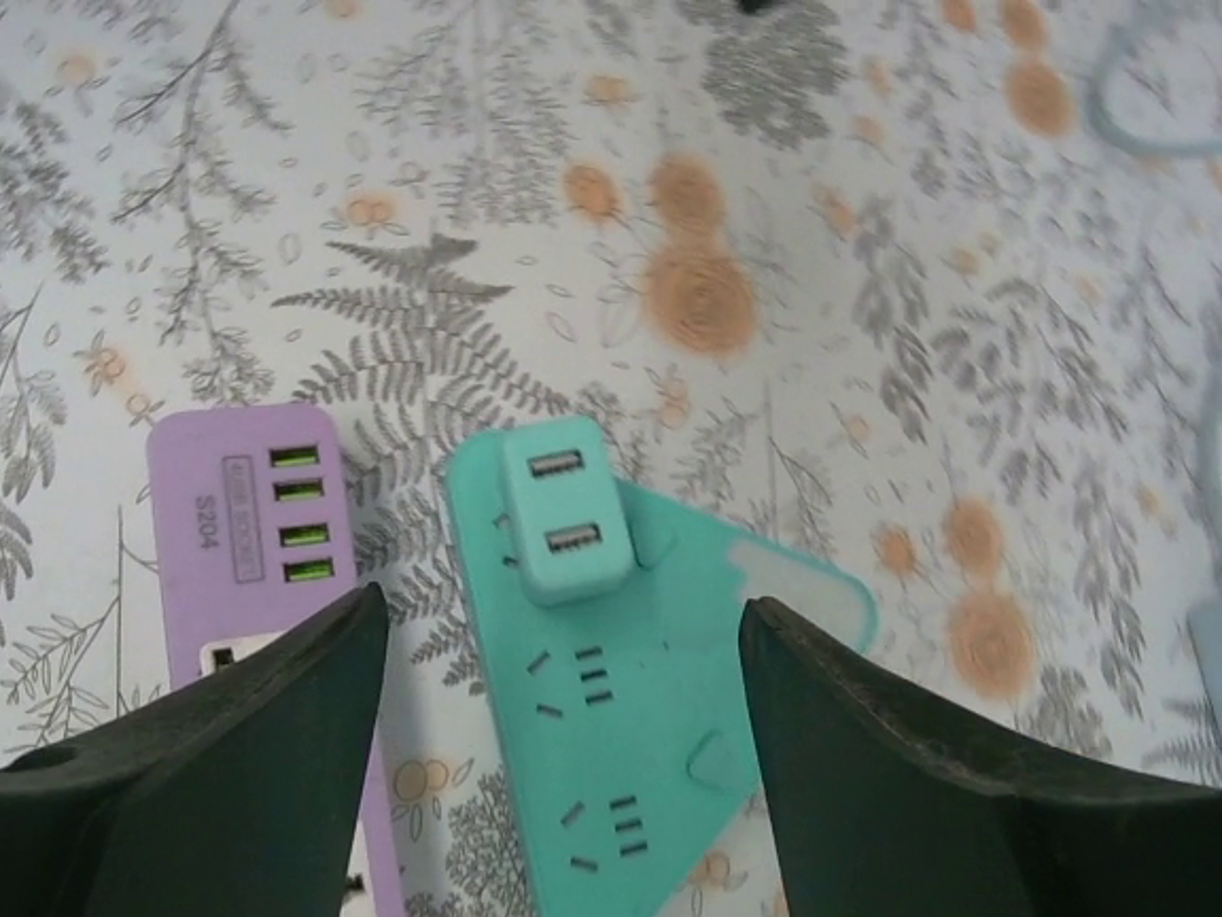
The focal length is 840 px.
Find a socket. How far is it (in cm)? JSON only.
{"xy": [614, 680], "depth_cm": 23.6}
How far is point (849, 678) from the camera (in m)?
0.101
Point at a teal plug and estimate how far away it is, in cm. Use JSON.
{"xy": [565, 514], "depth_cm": 19.5}
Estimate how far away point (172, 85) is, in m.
0.267
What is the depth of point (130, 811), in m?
0.063
